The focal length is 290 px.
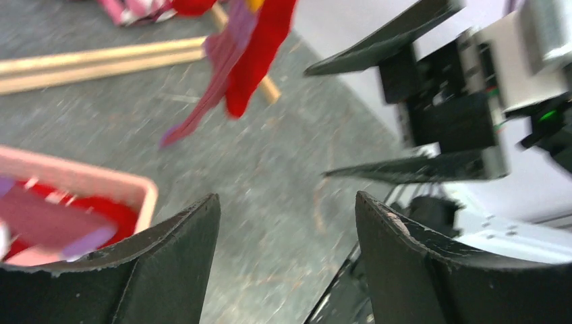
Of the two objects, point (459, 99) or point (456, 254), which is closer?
point (456, 254)

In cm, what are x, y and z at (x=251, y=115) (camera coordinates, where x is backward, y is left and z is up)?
(-53.6, 7.2, 8.8)

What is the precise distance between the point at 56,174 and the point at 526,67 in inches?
16.44

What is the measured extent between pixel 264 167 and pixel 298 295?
207 millimetres

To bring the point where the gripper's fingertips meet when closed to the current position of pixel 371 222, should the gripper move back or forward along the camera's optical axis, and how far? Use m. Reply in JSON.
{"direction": "back", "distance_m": 0.032}

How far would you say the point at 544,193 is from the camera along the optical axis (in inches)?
24.23

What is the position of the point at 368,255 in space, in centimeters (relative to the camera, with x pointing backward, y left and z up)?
(-12.2, -3.3, -3.9)

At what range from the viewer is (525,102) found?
0.186 m

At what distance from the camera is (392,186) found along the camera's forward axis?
0.621 metres

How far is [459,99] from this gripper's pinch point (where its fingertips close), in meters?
0.155

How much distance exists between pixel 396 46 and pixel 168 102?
1.215ft

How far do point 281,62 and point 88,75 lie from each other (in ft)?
1.198

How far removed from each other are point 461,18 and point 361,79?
23.5cm

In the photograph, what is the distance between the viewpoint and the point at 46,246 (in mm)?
261

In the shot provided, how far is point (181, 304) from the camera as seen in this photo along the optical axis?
9.4cm

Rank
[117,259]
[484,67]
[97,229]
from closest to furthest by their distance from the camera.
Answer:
[117,259]
[484,67]
[97,229]

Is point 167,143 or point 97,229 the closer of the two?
point 97,229

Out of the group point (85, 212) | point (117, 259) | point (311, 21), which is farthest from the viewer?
point (311, 21)

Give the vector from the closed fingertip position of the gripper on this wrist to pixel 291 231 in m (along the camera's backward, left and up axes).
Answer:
(-0.318, -0.003, -0.092)

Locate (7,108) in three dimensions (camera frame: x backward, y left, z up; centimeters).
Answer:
(-36.6, 35.9, 6.9)

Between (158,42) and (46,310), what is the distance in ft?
1.846

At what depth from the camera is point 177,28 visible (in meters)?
0.550

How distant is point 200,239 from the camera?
114mm

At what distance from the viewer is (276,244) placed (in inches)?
17.58

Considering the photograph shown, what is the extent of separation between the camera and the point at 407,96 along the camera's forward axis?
0.825 feet

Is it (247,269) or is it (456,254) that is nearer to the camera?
(456,254)

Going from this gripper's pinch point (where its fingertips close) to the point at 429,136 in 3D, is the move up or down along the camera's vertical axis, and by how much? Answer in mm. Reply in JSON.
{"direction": "up", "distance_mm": 41}
